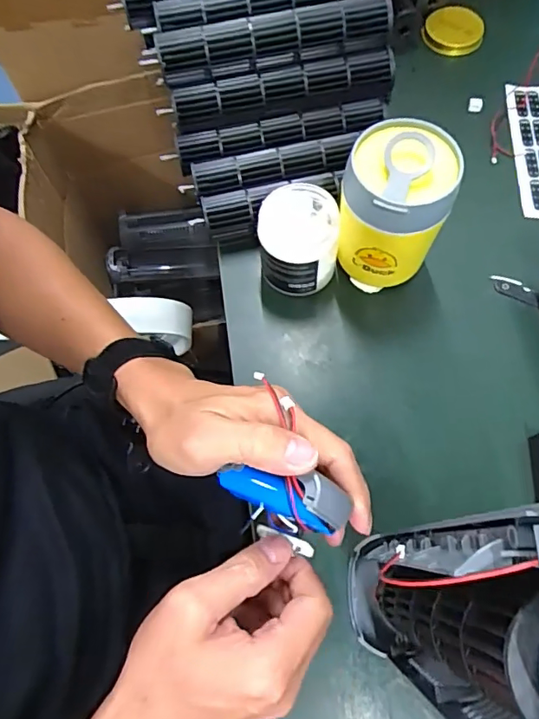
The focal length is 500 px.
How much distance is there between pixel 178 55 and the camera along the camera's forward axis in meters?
0.481

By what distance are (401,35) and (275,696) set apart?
691mm

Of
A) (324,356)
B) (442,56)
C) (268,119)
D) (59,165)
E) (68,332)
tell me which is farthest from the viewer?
(59,165)

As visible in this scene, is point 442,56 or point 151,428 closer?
point 151,428

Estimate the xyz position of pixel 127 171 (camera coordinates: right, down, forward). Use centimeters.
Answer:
(-31.7, -42.2, 112.8)

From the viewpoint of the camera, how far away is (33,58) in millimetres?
1171

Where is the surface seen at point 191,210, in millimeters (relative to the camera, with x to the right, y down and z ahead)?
(-187, -359, 1219)

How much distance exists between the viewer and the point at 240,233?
0.515 meters

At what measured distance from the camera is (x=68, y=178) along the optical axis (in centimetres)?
110.7

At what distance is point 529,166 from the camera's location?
557 mm

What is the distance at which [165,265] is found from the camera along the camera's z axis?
3.686 feet

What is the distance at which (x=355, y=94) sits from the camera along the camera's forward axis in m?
0.533

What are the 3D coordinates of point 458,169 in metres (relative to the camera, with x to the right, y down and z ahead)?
(0.147, -0.148, 0.392)

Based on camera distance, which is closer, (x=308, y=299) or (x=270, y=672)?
(x=270, y=672)

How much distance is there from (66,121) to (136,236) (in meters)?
0.258

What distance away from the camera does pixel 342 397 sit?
46.8 centimetres

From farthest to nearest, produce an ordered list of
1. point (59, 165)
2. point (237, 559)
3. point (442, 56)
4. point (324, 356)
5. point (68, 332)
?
1. point (59, 165)
2. point (442, 56)
3. point (324, 356)
4. point (68, 332)
5. point (237, 559)

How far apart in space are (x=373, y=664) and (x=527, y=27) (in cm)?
73.4

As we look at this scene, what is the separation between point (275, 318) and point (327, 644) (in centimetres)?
28.9

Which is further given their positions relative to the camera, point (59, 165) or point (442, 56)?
point (59, 165)

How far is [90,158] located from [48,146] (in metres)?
0.085

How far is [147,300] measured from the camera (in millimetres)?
600

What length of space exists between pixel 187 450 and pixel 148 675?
0.115m
